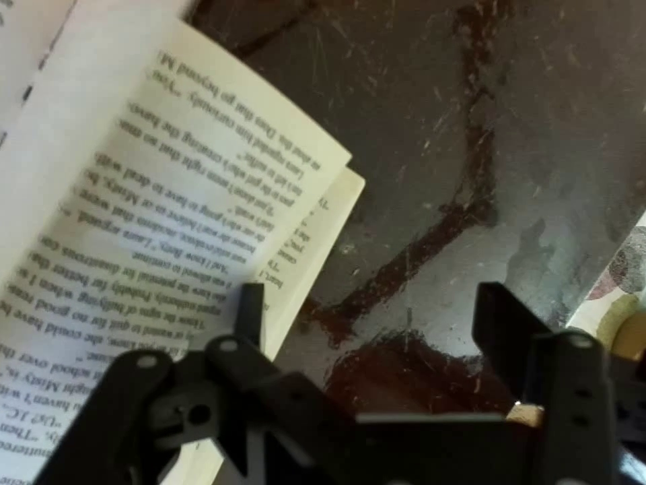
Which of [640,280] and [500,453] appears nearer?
[500,453]

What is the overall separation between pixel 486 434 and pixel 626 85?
0.265m

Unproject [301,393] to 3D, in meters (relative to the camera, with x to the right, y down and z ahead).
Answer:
(-0.004, 0.029, 0.094)

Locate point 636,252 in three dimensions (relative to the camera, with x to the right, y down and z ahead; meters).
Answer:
(0.648, 0.021, 1.084)

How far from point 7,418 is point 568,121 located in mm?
285

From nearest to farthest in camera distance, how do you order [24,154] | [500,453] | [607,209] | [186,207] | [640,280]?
[500,453]
[24,154]
[186,207]
[607,209]
[640,280]

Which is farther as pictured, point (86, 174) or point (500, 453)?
point (86, 174)

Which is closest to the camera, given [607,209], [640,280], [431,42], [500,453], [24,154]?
[500,453]

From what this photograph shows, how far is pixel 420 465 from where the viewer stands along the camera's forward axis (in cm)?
8.0

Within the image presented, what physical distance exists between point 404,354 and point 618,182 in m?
0.169

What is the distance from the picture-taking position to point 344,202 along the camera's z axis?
0.211m

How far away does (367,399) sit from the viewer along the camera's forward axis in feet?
0.819

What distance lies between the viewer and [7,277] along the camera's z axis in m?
0.141

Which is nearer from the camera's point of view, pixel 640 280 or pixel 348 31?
pixel 348 31

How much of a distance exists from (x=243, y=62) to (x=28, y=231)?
0.092 metres

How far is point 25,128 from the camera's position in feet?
0.442

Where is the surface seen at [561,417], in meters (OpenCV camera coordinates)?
(0.042, 0.031, 0.090)

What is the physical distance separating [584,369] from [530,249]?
0.183m

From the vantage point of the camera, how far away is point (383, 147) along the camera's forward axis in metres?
0.216

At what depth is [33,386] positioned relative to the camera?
0.498 feet

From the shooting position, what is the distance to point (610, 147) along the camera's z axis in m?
0.294

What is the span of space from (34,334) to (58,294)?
15 mm

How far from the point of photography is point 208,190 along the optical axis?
164mm
